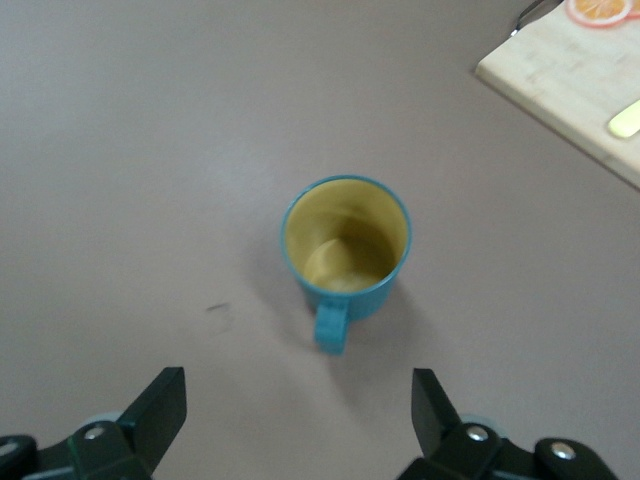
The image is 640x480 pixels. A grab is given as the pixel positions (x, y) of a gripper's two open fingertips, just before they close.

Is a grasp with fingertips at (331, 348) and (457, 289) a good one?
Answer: No

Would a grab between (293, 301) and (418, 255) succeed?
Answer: Yes

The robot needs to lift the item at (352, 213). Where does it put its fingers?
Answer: [[279, 258], [411, 260]]

